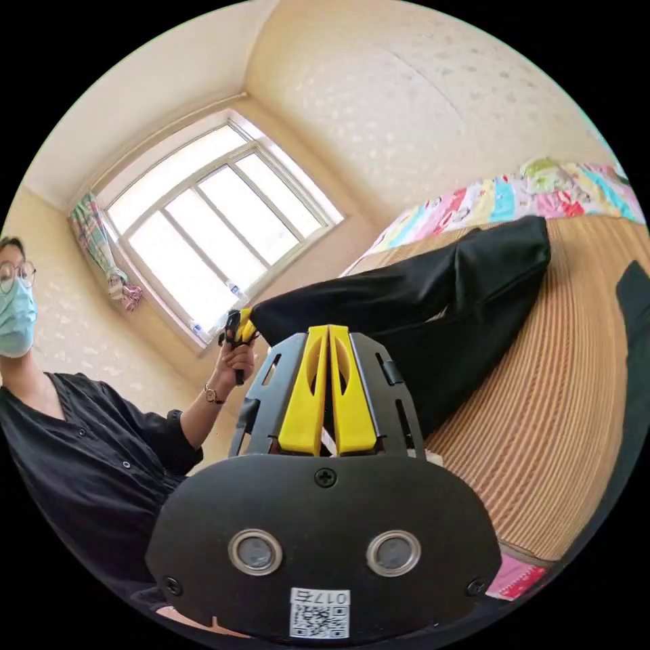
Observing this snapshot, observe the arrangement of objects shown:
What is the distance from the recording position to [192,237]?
138.3cm

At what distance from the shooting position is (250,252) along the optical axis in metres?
1.637

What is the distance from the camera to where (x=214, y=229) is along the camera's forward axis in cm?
146.5

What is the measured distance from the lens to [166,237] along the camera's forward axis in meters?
1.265

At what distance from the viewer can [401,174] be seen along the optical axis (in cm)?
119.5

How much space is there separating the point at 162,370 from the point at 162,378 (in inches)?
3.79

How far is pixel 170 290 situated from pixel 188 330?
1.407 feet

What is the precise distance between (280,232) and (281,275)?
527mm

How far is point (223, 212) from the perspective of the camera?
1473 mm

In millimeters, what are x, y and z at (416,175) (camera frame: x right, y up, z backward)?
(747, 1267, -1110)

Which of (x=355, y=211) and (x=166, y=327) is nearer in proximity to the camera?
(x=166, y=327)

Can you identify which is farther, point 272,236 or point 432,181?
point 272,236

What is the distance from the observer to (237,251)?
5.218 ft

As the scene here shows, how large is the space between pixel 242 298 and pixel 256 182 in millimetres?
1272

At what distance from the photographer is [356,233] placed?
70.57 inches

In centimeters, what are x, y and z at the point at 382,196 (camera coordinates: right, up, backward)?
(56.1, 131.1, -151.9)

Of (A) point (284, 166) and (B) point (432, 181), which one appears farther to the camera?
(A) point (284, 166)

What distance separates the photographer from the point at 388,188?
1.393 meters

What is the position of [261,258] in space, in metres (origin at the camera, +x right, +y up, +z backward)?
(-0.603, 0.694, -1.670)

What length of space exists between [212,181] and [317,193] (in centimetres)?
112.2

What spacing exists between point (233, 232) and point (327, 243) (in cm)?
90.6
